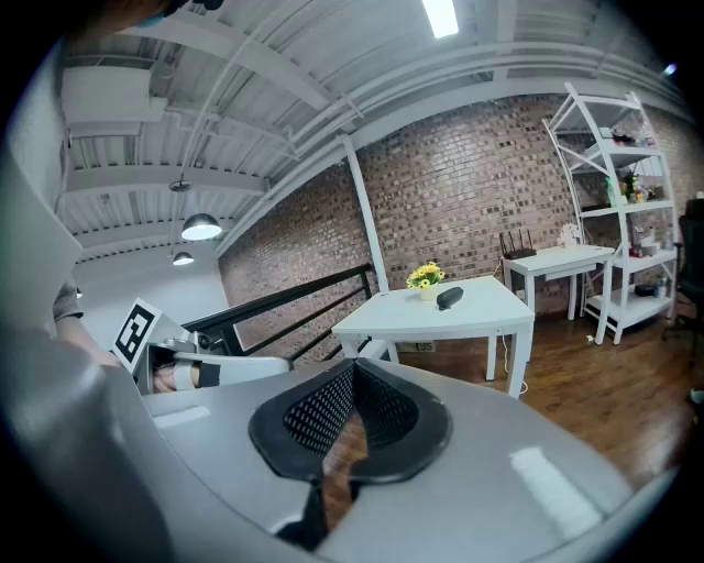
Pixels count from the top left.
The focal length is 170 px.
Query: Please compare pixel x=321, y=196 and pixel x=240, y=282 and say which is nearer to the camera.
Result: Pixel x=321, y=196 is closer.
Query: Which of these two is further from the camera: pixel x=433, y=141, the spot seen at x=449, y=296?
Result: pixel x=433, y=141
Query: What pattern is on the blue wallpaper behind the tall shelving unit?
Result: There is no blue wallpaper there; the wall behind the shelves is brick.
Query: What's the camera's distance to pixel x=380, y=187?
Result: It's roughly 1.73 metres from the lens.
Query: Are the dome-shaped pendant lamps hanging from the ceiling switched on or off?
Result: The pendant lamps are switched on.
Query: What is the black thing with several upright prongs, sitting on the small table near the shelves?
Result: A Wi-Fi router
